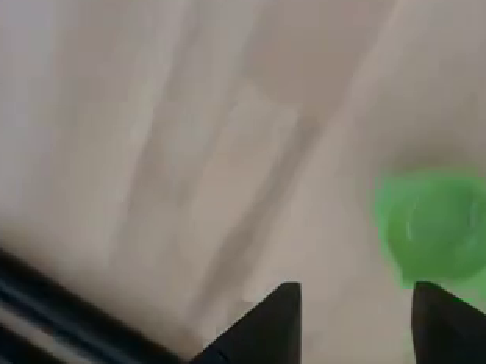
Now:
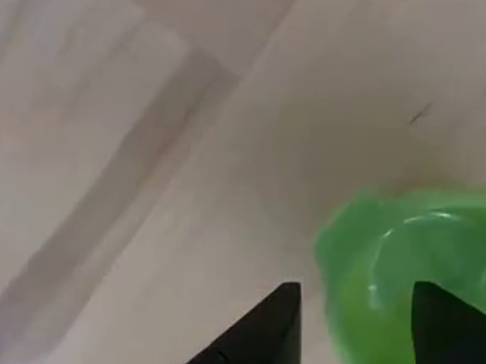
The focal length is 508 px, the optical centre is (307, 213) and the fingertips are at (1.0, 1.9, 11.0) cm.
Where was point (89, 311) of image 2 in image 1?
[263, 261]
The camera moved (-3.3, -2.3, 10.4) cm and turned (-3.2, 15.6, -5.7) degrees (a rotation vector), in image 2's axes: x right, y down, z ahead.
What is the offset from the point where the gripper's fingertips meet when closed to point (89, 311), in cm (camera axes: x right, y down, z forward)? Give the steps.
Same point in image 1: (263, 261)
Lens distortion: small
Corrected for the turn = (263, 261) rotated by (3.2, -15.6, 5.7) degrees = (114, 222)
Shift in y = 222 - 311 = -89 px
Pixels from centre = 222 - 213 = 9 px
Depth = (focal length * move down - pixels from centre * move ahead) / shift = (508 * (-2.3) - 9 * 10.4) / (-89) = (-1168.4 - 93.6) / (-89) = -1262 / (-89) = 14.2 cm
Right of the camera = (x - centre x) * depth / focal length = (89 - 307) * 14.2 / 508 = -6.1 cm
Down from the camera = (y - centre y) * depth / focal length = (311 - 213) * 14.2 / 508 = 2.7 cm
Offset = (right, down, depth) - fingertips = (-6.1, 2.7, 14.2) - (1.0, 1.9, 11.0) = (-7.1, 0.8, 3.2) cm
Would closing now pinch that exact spot? no
